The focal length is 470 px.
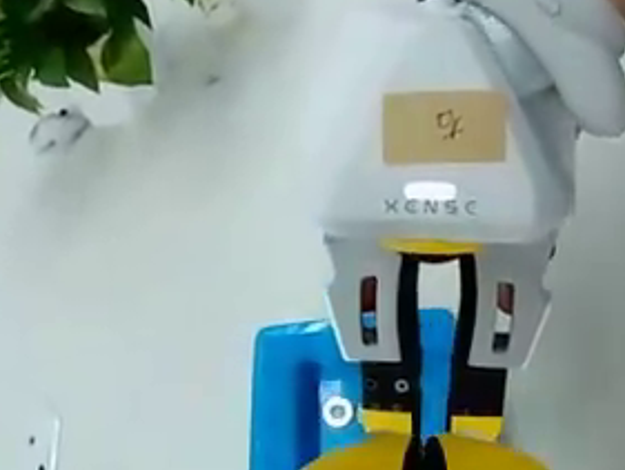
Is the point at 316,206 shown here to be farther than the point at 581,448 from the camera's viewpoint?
No

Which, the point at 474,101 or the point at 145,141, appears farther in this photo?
the point at 145,141

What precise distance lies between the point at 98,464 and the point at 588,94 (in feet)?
1.338

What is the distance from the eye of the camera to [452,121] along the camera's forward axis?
90mm

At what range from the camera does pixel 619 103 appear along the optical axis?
82 millimetres

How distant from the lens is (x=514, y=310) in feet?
0.516

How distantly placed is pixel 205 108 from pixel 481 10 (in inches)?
19.52

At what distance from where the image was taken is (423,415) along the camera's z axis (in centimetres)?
27.1

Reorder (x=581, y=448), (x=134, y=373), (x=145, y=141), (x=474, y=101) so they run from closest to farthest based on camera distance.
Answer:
(x=474, y=101) < (x=581, y=448) < (x=134, y=373) < (x=145, y=141)

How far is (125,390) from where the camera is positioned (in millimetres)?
360

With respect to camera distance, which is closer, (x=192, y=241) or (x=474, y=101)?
(x=474, y=101)

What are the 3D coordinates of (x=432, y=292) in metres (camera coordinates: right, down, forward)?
(0.084, 0.041, 0.321)

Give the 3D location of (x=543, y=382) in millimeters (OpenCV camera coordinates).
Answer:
(140, 94, 257)

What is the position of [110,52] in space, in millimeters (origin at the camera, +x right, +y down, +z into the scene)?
(-236, -195, 465)

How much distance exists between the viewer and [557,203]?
94 millimetres

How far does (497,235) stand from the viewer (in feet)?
0.305

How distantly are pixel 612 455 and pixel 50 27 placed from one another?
0.615 m

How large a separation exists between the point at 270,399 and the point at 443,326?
0.113 meters

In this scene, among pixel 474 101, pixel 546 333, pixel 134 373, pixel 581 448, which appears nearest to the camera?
pixel 474 101

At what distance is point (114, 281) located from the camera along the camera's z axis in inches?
17.13

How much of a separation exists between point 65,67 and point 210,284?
27.8 cm

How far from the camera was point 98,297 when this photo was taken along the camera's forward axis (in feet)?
1.416

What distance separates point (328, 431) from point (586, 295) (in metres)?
0.196
